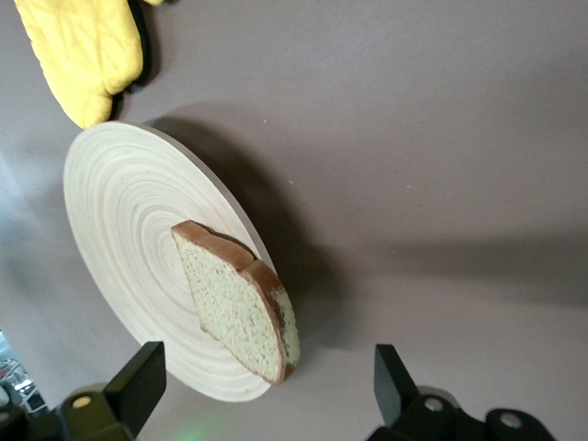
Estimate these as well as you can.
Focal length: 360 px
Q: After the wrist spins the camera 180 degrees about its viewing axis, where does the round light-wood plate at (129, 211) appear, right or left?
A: right
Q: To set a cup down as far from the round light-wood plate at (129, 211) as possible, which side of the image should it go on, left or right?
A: right
